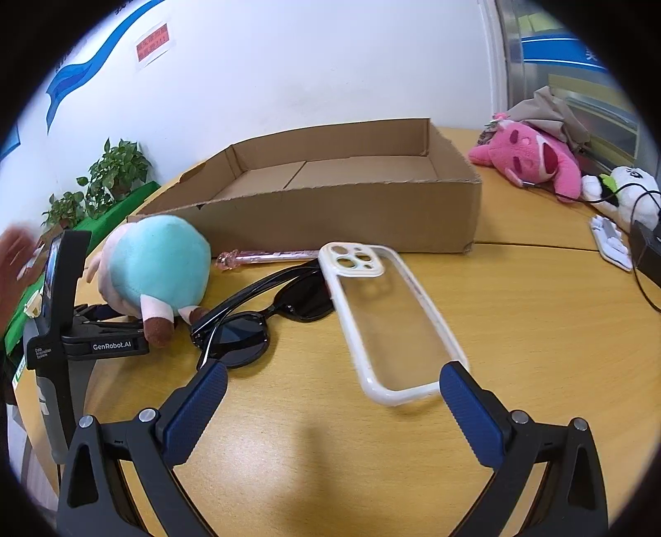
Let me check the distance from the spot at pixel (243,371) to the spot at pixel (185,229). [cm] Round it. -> ~13 centimeters
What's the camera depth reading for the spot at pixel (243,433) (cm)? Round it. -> ~14 centimeters
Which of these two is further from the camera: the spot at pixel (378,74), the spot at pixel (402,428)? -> the spot at pixel (378,74)
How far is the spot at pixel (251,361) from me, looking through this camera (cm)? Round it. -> ~17 centimeters
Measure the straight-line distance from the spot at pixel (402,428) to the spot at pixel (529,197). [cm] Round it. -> ~40 centimeters
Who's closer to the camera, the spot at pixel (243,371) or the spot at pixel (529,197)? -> the spot at pixel (243,371)
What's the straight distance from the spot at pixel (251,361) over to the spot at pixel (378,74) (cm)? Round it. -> ~97 centimeters
